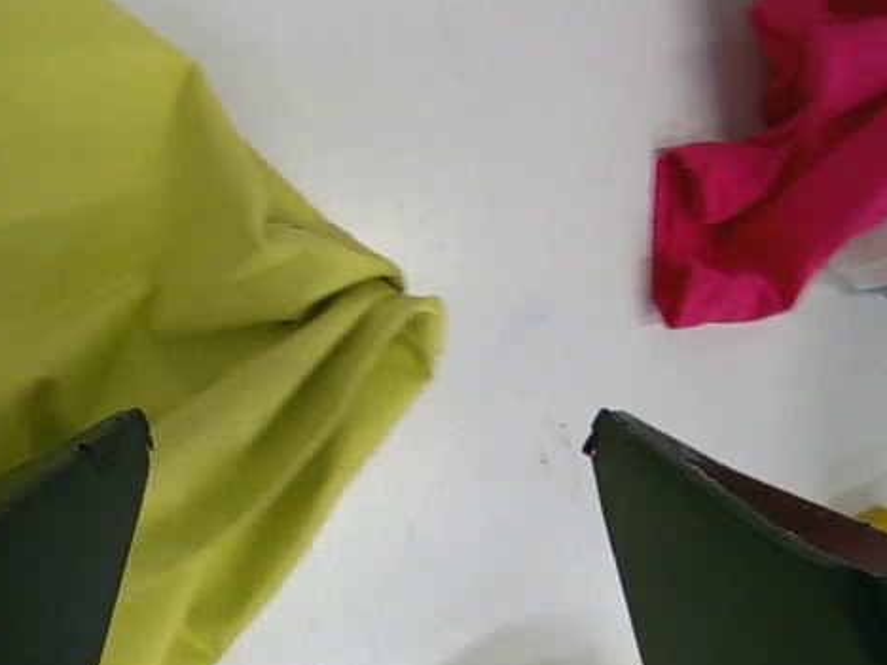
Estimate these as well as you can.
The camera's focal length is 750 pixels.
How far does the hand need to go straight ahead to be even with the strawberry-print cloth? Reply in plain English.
There isn't a strawberry-print cloth in this view.
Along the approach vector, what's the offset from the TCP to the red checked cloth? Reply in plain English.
The camera can't see the red checked cloth from here.
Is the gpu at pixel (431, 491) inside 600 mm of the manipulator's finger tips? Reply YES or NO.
I can't find the gpu in this picture.
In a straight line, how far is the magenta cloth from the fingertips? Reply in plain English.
Distance from the fingertips to the magenta cloth: 315 mm.
